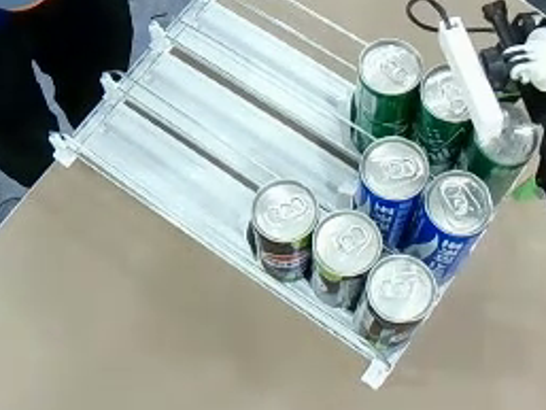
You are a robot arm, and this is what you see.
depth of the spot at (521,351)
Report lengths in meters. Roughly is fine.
~0.65 m
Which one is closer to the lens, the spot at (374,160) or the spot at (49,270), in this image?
The spot at (374,160)
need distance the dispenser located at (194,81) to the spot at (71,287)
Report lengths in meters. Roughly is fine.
~0.23 m
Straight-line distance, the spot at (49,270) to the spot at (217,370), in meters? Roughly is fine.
~0.18 m
